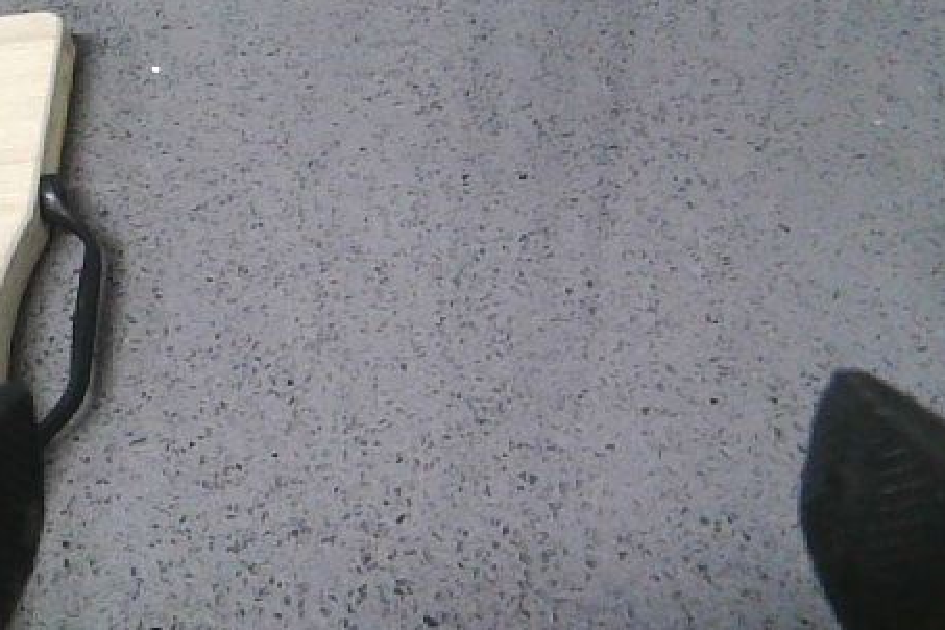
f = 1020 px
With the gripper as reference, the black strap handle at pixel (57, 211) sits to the left.
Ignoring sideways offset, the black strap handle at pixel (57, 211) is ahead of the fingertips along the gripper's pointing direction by 22.5 centimeters.
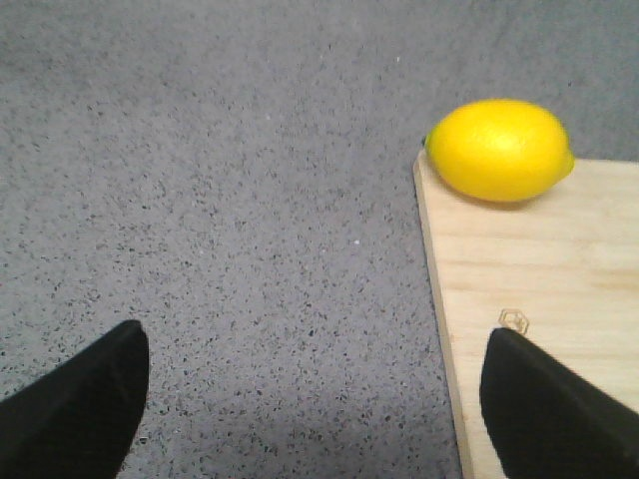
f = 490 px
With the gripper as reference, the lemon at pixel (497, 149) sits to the right.
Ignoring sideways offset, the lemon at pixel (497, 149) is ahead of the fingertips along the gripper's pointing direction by 19.3 centimeters.
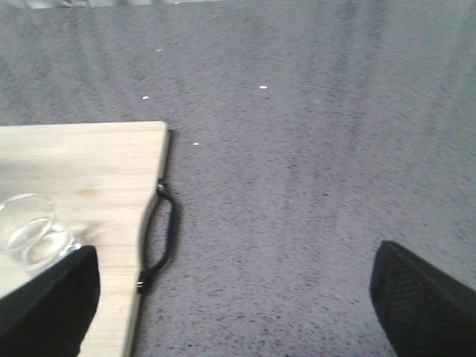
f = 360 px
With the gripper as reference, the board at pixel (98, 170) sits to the left.
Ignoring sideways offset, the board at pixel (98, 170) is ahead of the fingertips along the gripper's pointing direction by 25.1 centimeters.
